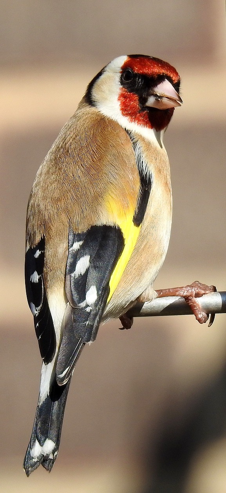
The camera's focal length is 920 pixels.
Length of the bird at pixel column 97, row 226 (longest side)?

12.0 centimeters

How far into the scene is the bird at pixel column 97, row 226, counting from the camera?

24.5 centimeters

